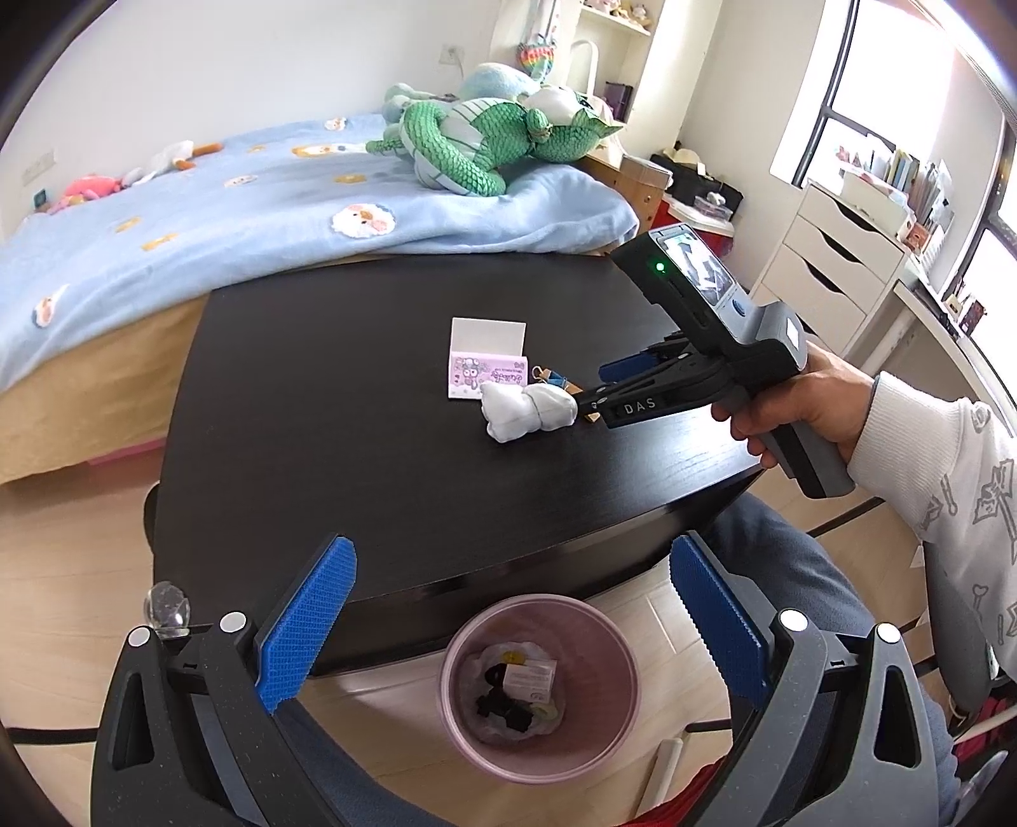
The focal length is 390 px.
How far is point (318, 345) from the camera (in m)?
0.319
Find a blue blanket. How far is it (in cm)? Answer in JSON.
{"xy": [291, 196], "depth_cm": 49.5}
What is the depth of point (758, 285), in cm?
92.5
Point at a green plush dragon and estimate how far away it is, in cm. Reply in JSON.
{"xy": [457, 147], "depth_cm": 47.7}
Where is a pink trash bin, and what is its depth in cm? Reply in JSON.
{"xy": [598, 676], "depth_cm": 41.0}
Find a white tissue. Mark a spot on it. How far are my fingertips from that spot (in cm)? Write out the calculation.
Where the fingertips would meet: at (512, 533), depth ≈ 13.1 cm
White tissue: at (513, 411), depth ≈ 27.1 cm
Ahead = object depth − fingertip depth = 27.1 − 13.1 = 14.0 cm
Right of the fingertips ≈ 0.1 cm
Down from the fingertips ≈ -4.8 cm
Total distance = √(ahead² + right² + down²) = √(14.0² + 0.1² + (-4.8)²) = 14.8 cm
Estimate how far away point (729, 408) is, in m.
0.203
